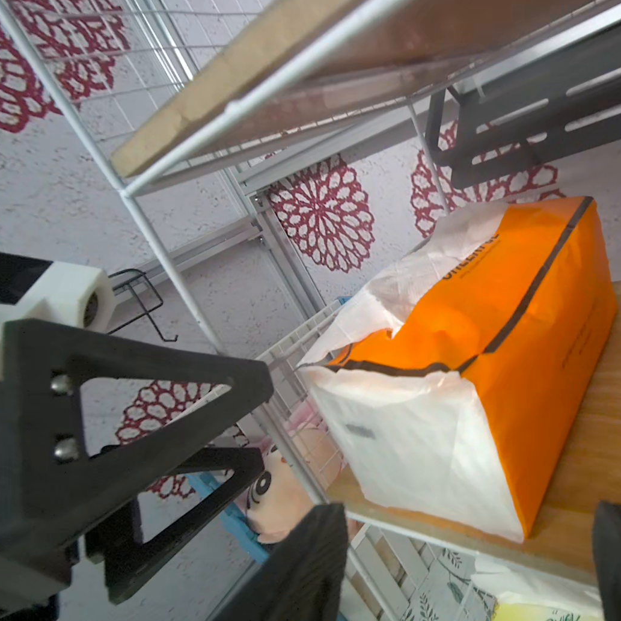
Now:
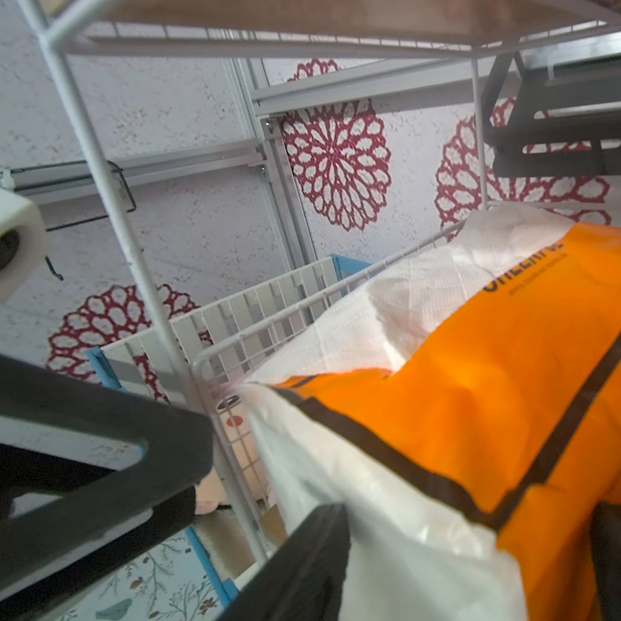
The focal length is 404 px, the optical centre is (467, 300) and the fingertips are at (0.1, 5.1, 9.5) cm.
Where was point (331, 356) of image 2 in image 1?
[351, 333]
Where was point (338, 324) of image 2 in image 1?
[352, 315]
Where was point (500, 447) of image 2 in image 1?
[463, 346]
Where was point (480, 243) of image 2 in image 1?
[448, 241]
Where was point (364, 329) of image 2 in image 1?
[370, 312]
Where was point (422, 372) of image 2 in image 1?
[413, 328]
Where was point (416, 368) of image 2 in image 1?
[409, 326]
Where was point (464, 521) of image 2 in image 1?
[441, 373]
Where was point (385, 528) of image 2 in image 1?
[399, 408]
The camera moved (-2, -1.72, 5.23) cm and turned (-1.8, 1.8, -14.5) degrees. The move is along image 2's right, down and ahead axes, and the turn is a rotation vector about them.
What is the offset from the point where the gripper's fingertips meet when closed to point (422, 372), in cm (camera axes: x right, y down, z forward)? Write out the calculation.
Match in image 1: (413, 328)
Lens distortion: small
With the camera's turn undone = (413, 328) rotated by (1.8, -1.8, 14.5) degrees = (397, 299)
Parallax in y = 299 − 372 = -73 px
Pixels from centre = 299 − 300 = -1 px
Depth = (focal length × move down − pixels from centre × move ahead) / parallax = (404 × (-1.72) − (-1) × 5.23) / (-73) = (-694.88 − (-5.23)) / (-73) = -689.65 / (-73) = 9.4 cm
Right of the camera = (x − centre x) × depth / focal length = (422 − 467) × 9.4 / 404 = -1.0 cm
Down from the camera = (y − centre y) × depth / focal length = (372 − 300) × 9.4 / 404 = 1.7 cm
Offset = (right, down, depth) − fingertips = (-1.0, 1.7, 9.4) − (0.1, 5.1, 9.5) = (-1.1, -3.4, -0.1) cm
Is that point where the fingertips would close? no
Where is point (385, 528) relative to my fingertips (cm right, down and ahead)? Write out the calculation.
Match in image 1: (399, 408)
Lens distortion: small
With the camera's turn undone = (399, 408) rotated by (1.8, -1.8, 14.5) degrees = (363, 373)
Parallax in y = 373 − 528 = -155 px
Pixels from centre = 373 − 300 = 73 px
Depth = (focal length × move down − pixels from centre × move ahead) / parallax = (404 × (-1.72) − 73 × 5.23) / (-155) = (-694.88 − 381.79) / (-155) = -1076.67 / (-155) = 6.9 cm
Right of the camera ≈ -1.4 cm
Down from the camera ≈ 3.7 cm
Offset = (right, down, depth) − fingertips = (-1.4, 3.7, 6.9) − (0.1, 5.1, 9.5) = (-1.5, -1.4, -2.6) cm
Is that point where the fingertips would close? no
